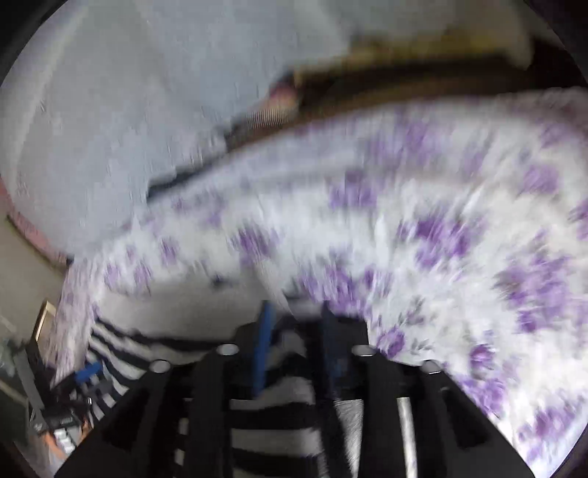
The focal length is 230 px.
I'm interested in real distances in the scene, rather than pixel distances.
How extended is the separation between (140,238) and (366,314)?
42.4cm

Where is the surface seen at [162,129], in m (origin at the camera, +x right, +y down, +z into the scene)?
(-0.290, -0.263, 0.378)

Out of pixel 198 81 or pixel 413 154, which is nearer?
pixel 413 154

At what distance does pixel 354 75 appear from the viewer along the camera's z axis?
28.0cm

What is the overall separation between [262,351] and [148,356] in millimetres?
187

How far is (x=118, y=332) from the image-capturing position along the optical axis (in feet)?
0.782

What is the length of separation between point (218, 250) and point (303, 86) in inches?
12.38

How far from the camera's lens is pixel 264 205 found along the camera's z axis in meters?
0.210

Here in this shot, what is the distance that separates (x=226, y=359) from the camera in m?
0.072

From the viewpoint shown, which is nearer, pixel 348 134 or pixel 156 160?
pixel 348 134

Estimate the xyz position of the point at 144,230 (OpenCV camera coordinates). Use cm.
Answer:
(-29.4, -4.0, 37.0)

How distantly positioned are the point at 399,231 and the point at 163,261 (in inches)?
11.89

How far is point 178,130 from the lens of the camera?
37.9 centimetres

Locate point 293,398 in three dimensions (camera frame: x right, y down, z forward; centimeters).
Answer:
(-0.1, 7.9, 10.2)

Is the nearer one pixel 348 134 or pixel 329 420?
pixel 329 420

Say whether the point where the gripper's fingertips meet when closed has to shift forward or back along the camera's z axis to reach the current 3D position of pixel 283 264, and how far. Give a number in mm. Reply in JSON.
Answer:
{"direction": "forward", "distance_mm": 53}

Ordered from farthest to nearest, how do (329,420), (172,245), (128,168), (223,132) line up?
(128,168)
(223,132)
(172,245)
(329,420)

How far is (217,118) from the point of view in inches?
13.81

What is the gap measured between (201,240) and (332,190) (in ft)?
0.533

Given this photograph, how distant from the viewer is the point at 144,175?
1.561 feet

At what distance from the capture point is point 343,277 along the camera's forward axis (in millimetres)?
150

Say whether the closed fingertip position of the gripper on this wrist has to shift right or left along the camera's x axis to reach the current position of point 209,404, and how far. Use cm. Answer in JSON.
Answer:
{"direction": "left", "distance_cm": 2.6}

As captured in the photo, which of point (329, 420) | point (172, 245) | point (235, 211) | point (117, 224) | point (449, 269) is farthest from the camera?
point (117, 224)

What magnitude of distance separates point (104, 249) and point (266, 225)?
64.1 centimetres

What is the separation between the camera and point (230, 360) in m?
0.072

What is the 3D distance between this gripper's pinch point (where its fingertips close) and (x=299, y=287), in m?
0.041

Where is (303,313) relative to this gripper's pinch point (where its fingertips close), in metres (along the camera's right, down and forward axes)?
(0.004, 0.005, 0.017)
